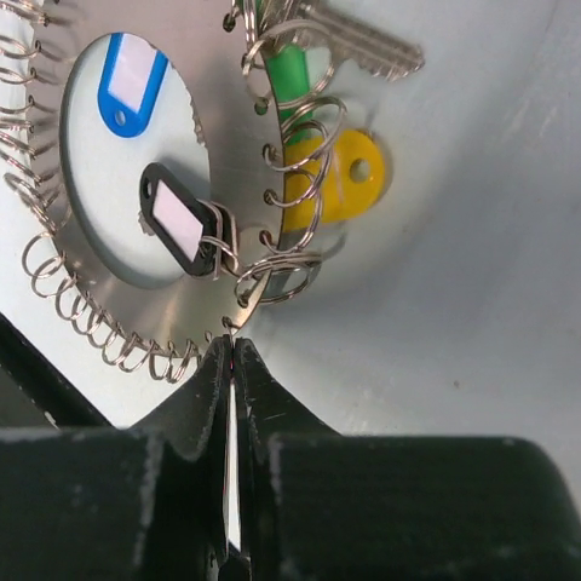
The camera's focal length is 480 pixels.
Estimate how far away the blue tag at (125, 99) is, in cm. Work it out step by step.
True size ≈ 3.3 cm
Opposite edges: (116, 134), (142, 39)
Size in the image = sqrt((142 - 116)^2 + (134 - 39)^2) = 98 px
Depth = focal length * true size / size in the image = 480 * 3.3 / 98 = 16.2 cm
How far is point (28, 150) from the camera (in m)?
0.205
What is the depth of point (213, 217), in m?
0.147
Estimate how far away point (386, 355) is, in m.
0.134
